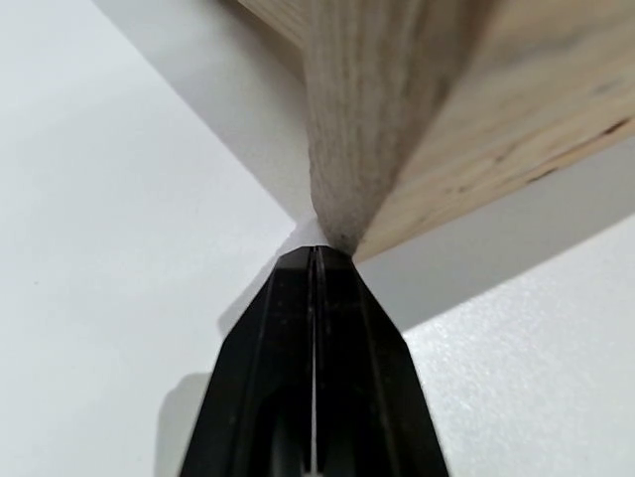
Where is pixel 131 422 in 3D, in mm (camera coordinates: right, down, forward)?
(-51, 49, 83)

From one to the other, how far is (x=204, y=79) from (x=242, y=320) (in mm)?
123

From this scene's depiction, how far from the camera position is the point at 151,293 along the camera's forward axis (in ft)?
0.322

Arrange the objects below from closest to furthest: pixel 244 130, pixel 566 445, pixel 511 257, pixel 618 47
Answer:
pixel 618 47
pixel 566 445
pixel 511 257
pixel 244 130

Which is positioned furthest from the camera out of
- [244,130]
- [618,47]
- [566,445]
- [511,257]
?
[244,130]

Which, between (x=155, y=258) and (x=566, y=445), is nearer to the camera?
(x=566, y=445)

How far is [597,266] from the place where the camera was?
0.094 m

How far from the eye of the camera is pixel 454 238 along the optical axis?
0.099 metres

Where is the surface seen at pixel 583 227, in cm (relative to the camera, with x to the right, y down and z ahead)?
(8.8, -0.6, 9.9)

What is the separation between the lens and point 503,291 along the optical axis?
9.2cm

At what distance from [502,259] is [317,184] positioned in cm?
6.4

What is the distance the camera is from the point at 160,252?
4.08 inches

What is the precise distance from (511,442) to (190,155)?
0.456 ft

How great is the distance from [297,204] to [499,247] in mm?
69

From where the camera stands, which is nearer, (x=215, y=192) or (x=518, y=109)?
(x=518, y=109)

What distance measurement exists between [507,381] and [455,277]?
31 mm

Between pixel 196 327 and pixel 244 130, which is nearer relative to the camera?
pixel 196 327

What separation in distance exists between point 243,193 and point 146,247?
0.127 feet

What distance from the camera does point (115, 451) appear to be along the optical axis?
81 mm

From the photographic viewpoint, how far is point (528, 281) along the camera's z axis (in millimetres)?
93

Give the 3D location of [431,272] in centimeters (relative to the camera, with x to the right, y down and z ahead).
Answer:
(3.7, 0.8, 9.5)

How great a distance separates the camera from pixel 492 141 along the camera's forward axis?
0.196ft

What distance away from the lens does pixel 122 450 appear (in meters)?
0.081
